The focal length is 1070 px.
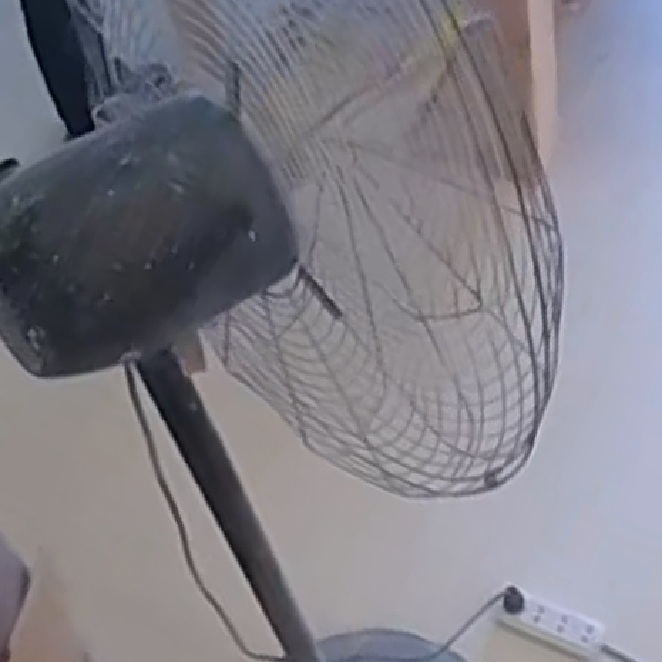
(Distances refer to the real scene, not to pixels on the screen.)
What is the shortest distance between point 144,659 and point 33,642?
41.7 cm

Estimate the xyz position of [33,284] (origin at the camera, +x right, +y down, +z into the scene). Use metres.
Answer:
(-0.177, -0.029, 0.654)

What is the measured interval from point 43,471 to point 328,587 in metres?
0.67

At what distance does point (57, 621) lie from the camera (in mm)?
1090

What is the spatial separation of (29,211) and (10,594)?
485 millimetres

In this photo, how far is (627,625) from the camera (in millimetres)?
1532

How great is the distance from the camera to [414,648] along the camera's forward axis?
59.32 inches

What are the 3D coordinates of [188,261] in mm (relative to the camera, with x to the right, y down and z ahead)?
(-91, -45, 690)

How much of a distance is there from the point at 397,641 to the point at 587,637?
0.27 metres

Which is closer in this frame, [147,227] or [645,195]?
[147,227]

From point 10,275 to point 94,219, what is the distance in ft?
0.20

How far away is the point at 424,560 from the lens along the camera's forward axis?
63.48 inches

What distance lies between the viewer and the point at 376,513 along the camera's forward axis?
5.176ft

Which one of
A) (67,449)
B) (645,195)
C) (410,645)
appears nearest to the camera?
(410,645)

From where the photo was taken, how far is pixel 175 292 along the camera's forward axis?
69.5cm

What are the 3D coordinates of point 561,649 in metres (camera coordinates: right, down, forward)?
(0.333, 0.460, 1.538)

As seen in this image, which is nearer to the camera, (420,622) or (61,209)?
(61,209)

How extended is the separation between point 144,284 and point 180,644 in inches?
36.39

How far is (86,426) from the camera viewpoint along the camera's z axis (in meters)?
1.99

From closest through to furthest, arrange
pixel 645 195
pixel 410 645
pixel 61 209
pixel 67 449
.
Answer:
1. pixel 61 209
2. pixel 410 645
3. pixel 67 449
4. pixel 645 195

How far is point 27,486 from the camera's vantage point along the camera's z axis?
1.98 meters

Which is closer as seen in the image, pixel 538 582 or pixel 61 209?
pixel 61 209

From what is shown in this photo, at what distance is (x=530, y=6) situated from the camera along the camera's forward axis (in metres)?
1.94
